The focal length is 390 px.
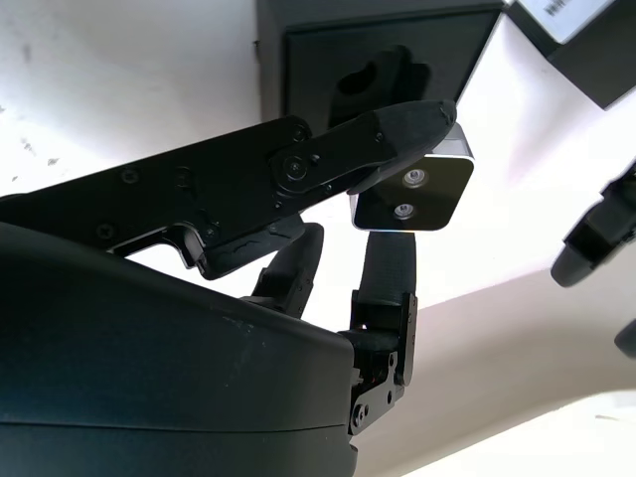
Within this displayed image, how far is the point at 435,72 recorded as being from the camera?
16.1 cm

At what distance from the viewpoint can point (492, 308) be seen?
1095mm

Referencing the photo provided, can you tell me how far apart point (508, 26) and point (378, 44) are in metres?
0.111

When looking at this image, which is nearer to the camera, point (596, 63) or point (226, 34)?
point (226, 34)

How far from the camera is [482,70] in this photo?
227 mm

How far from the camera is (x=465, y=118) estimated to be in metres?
0.264

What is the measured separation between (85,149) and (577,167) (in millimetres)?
436

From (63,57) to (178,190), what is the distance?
0.375 ft

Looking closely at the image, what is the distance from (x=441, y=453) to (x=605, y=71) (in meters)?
0.845

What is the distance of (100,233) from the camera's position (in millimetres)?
72

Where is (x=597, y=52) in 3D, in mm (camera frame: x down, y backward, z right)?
(-89, -184, 129)

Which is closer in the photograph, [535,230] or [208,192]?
[208,192]

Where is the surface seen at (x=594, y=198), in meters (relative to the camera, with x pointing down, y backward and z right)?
(-0.054, -0.510, 0.353)

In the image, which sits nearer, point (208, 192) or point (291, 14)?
point (208, 192)

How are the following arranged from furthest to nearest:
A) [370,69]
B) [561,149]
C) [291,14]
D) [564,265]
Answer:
[561,149], [564,265], [370,69], [291,14]

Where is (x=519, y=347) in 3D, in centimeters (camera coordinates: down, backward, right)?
(29.6, -106.3, 52.7)

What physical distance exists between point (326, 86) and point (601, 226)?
0.173 m

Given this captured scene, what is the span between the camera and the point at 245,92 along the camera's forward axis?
0.614 ft

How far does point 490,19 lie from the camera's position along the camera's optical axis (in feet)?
0.480

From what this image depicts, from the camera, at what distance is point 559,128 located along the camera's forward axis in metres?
0.320

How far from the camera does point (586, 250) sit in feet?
0.744

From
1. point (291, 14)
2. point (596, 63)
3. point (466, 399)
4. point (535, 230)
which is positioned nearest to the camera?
point (291, 14)

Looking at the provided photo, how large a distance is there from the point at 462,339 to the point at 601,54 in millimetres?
978
